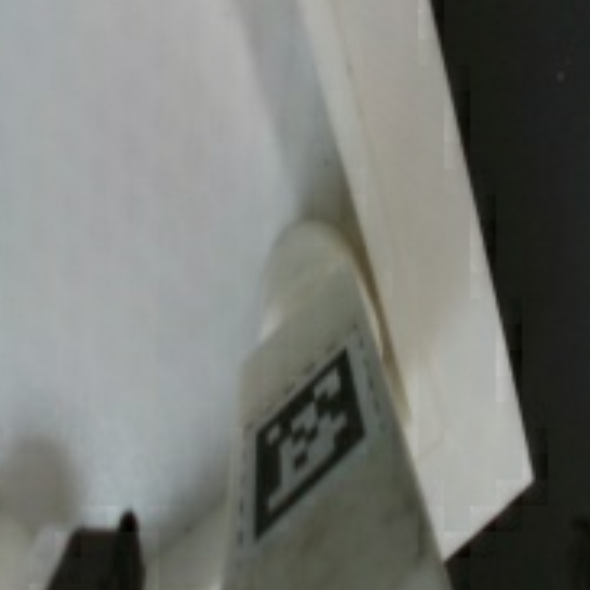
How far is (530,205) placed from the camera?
0.158m

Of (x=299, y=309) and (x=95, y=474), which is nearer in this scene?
(x=299, y=309)

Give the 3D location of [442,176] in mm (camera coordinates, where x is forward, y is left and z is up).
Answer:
(126, -37, 17)

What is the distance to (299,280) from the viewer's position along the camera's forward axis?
0.440 feet

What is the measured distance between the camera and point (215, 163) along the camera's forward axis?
0.150 metres

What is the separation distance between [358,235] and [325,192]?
0.040 ft

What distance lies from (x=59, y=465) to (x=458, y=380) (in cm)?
12.2

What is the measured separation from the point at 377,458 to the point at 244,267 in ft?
0.278

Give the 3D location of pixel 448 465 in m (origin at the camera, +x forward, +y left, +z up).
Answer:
(0.140, -0.043, -0.027)

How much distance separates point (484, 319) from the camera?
0.133 m

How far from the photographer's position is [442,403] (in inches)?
5.38

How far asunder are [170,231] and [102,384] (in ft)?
0.114

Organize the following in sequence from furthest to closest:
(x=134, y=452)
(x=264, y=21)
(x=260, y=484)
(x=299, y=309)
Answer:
(x=134, y=452) > (x=264, y=21) > (x=299, y=309) > (x=260, y=484)

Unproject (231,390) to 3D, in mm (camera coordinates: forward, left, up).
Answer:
(162, 20, -17)

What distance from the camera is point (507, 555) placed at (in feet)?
0.591

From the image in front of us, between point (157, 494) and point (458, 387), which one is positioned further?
point (157, 494)

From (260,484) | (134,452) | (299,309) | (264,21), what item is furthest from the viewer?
(134,452)

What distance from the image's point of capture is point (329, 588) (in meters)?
0.069

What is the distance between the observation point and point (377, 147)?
124mm

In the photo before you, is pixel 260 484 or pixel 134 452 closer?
pixel 260 484

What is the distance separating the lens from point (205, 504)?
16.8 centimetres

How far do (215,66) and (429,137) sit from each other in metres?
0.061

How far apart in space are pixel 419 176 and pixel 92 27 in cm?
9.1
